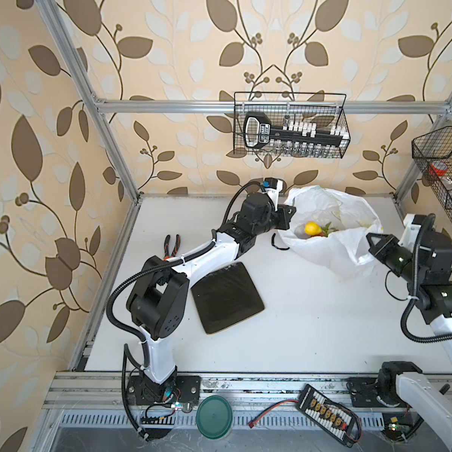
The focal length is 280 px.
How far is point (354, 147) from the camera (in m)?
1.07
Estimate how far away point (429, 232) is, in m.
0.57
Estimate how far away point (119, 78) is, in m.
0.89
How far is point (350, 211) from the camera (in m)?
0.90
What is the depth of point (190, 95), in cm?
92.7
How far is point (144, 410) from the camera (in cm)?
72.7
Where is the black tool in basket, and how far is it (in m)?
(258, 133), 0.867 m
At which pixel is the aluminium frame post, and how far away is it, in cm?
(61, 30), 76.8 cm
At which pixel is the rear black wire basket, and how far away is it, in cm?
(320, 131), 83.7 cm
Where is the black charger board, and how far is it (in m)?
(336, 421), 0.696 m
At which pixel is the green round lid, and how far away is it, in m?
(214, 413), 0.631 m
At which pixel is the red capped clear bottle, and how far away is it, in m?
(438, 168), 0.894 m
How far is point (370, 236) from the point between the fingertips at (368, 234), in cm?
1.7
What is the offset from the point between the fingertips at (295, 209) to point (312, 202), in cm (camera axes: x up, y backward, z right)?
2.5, -5.7, 6.4
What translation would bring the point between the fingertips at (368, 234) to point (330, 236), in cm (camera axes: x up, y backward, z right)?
-1.2, -9.7, -7.6
